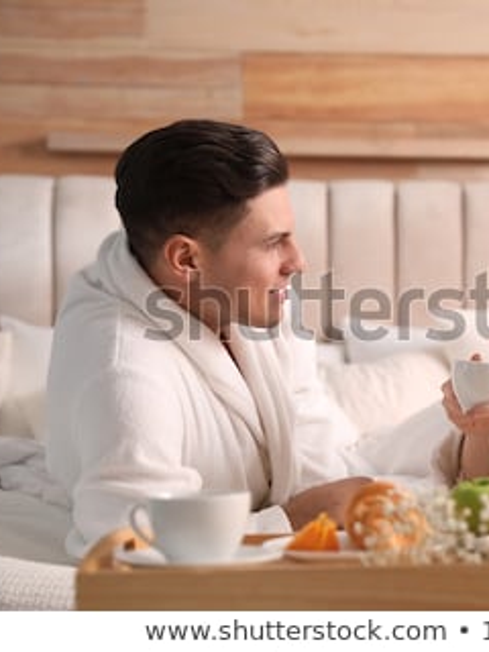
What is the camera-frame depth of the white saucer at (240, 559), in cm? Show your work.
Edges: (114, 559), (281, 553)
Actual size across the view ~ 14.1 cm
Size in pixels = sqrt((281 - 114)**2 + (559 - 553)**2) = 167 px
Focal length ~ 1260 px
Depth = focal length * actual size / size in pixels = 1260 * 14.1 / 167 = 106.4 cm
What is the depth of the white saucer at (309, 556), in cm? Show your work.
Edges: (262, 543), (364, 555)
Actual size across the view ~ 8.8 cm
Size in pixels = sqrt((364 - 262)**2 + (555 - 543)**2) = 103 px
Depth = focal length * actual size / size in pixels = 1260 * 8.8 / 103 = 107.7 cm
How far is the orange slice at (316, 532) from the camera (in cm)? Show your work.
Edges: (287, 545), (339, 545)
Actual size across the view ~ 4.5 cm
Size in pixels = 339 - 287 = 52 px
Depth = focal length * actual size / size in pixels = 1260 * 4.5 / 52 = 109.0 cm
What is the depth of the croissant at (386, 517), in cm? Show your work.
Edges: (344, 522), (428, 523)
Actual size across the view ~ 7.2 cm
Size in pixels = sqrt((428 - 344)**2 + (523 - 522)**2) = 84 px
Depth = focal length * actual size / size in pixels = 1260 * 7.2 / 84 = 108.0 cm
